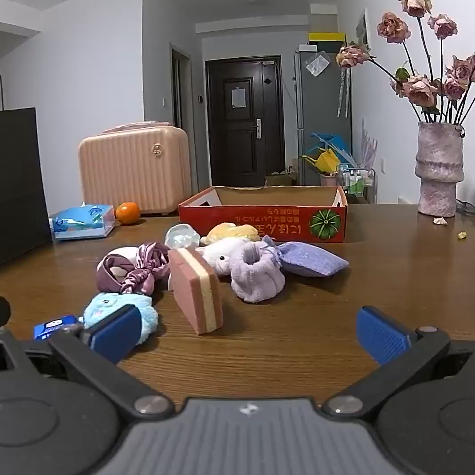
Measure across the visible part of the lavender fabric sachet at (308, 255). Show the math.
Physical span ≈ 4.9 cm
Edge pixels: (304, 277), (311, 244)
Span in pixels = √((311 − 304)² + (277 − 244)²) = 34 px
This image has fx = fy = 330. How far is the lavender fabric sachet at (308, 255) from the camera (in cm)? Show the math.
Depth = focal length × physical span ÷ span in pixels = 330 × 4.9 ÷ 34 = 47.6 cm
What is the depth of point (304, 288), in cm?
45.1
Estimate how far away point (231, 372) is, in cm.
28.9
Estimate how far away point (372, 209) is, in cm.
85.4
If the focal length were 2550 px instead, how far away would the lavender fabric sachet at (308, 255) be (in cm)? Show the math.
Depth = focal length × physical span ÷ span in pixels = 2550 × 4.9 ÷ 34 = 367.5 cm
